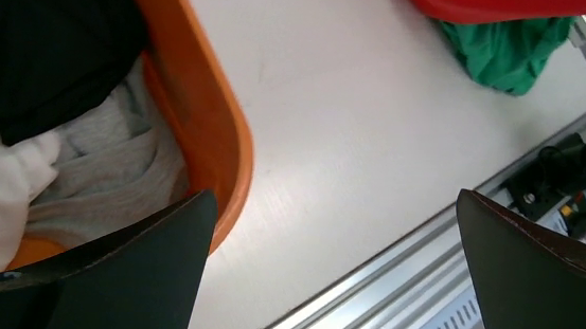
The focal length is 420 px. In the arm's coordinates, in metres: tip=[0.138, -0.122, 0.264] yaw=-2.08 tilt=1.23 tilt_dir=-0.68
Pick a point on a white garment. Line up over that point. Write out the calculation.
White garment: at (27, 171)
Spot straight below the gripper: (212, 246)
Error right in the picture ≈ -0.129 m
Error up in the picture ≈ 0.034 m
Picture right, in the arm's axes = (cos(yaw), sin(yaw)) = (cos(-2.08), sin(-2.08)) = (-0.487, -0.873)
Picture up, in the arm's axes = (-sin(yaw), cos(yaw)) = (0.873, -0.487)
Move = error right · picture right + error up · picture up = -0.129 · (-0.487, -0.873) + 0.034 · (0.873, -0.487) = (0.093, 0.096) m
Goal = tip + move = (0.138, -0.122) + (0.093, 0.096) = (0.231, -0.026) m
Distance to move = √(0.093² + 0.096²) = 0.134 m
Lined up already (within 0.02 m)? 0.134 ≥ 0.02, so no
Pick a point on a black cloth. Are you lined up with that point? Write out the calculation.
Black cloth: at (72, 26)
Spot straight below the gripper: (212, 246)
Error right in the picture ≈ -0.116 m
Error up in the picture ≈ 0.119 m
Picture right, in the arm's axes = (cos(yaw), sin(yaw)) = (cos(-2.08), sin(-2.08)) = (-0.487, -0.873)
Picture up, in the arm's axes = (-sin(yaw), cos(yaw)) = (0.873, -0.487)
Move = error right · picture right + error up · picture up = -0.116 · (-0.487, -0.873) + 0.119 · (0.873, -0.487) = (0.160, 0.043) m
Goal = tip + move = (0.138, -0.122) + (0.160, 0.043) = (0.298, -0.079) m
Distance to move = √(0.160² + 0.043²) = 0.166 m
Lined up (within 0.02 m)? 0.166 ≥ 0.02, so no
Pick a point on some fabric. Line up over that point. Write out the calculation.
Fabric: at (121, 166)
Spot straight below the gripper: (212, 246)
Error right in the picture ≈ -0.080 m
Error up in the picture ≈ 0.049 m
Picture right, in the arm's axes = (cos(yaw), sin(yaw)) = (cos(-2.08), sin(-2.08)) = (-0.487, -0.873)
Picture up, in the arm's axes = (-sin(yaw), cos(yaw)) = (0.873, -0.487)
Move = error right · picture right + error up · picture up = -0.080 · (-0.487, -0.873) + 0.049 · (0.873, -0.487) = (0.082, 0.046) m
Goal = tip + move = (0.138, -0.122) + (0.082, 0.046) = (0.220, -0.076) m
Distance to move = √(0.082² + 0.046²) = 0.094 m
Lined up already (within 0.02 m)? 0.094 ≥ 0.02, so no
